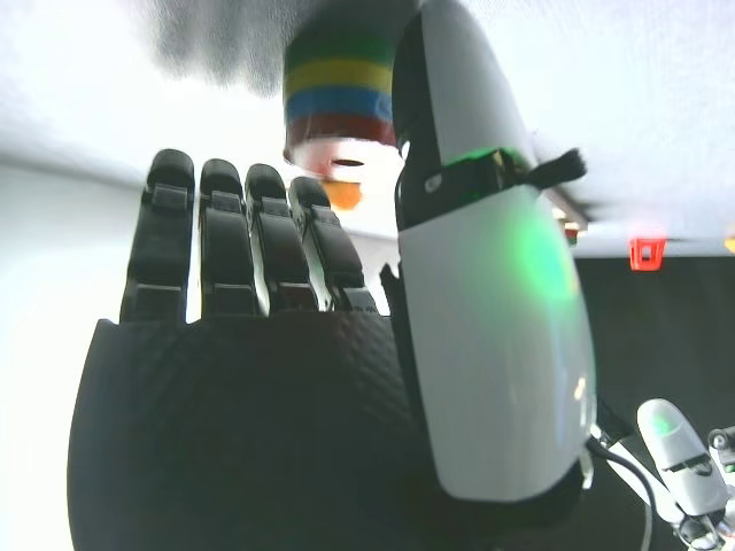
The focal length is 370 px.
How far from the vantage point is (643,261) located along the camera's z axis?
44.6 cm

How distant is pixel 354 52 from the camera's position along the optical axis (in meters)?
0.106
